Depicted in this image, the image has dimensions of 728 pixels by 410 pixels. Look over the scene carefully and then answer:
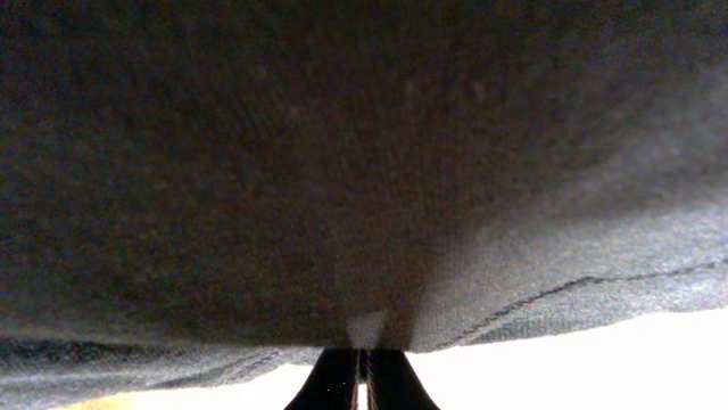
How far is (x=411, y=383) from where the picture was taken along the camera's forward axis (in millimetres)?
62

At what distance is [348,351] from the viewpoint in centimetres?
7.6

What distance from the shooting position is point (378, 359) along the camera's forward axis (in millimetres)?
71

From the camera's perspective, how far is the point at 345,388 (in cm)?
6.1
